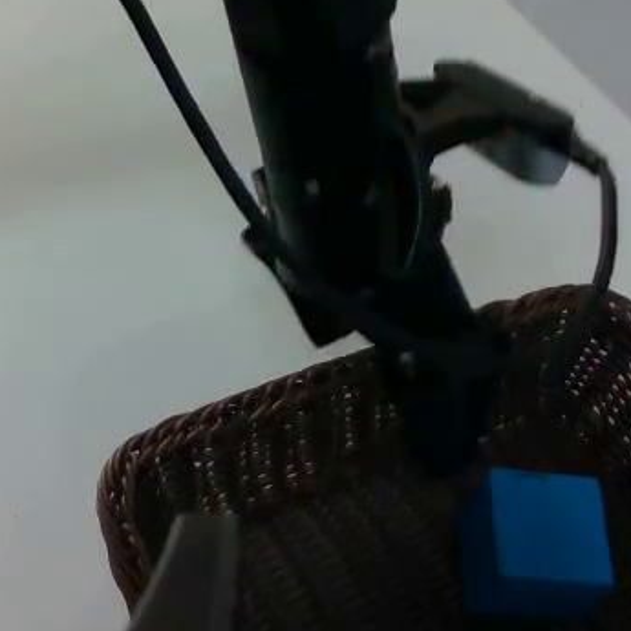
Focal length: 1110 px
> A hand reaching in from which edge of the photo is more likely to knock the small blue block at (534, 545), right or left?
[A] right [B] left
[A]
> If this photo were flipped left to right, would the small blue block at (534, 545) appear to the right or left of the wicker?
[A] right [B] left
[B]
